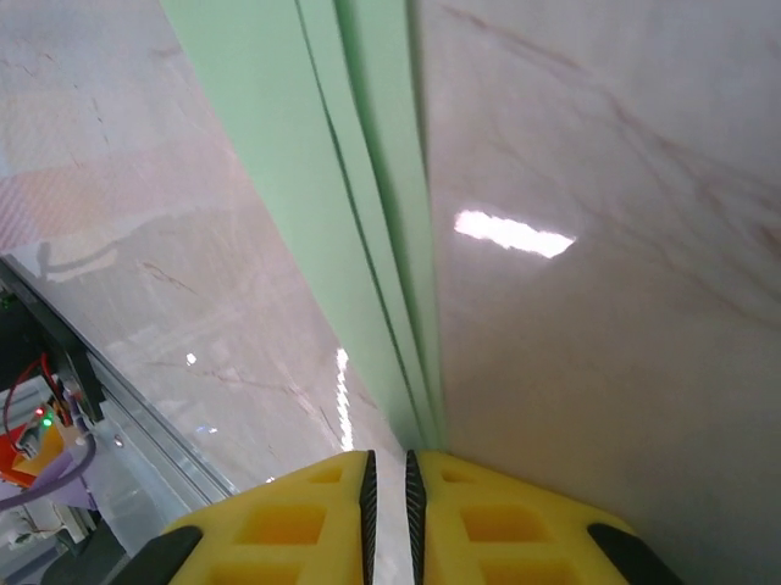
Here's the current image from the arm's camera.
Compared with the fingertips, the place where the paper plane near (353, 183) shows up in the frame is higher.
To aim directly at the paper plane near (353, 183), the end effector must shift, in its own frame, up.
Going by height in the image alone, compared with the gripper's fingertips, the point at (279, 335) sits higher.
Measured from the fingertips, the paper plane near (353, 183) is 6 centimetres away.
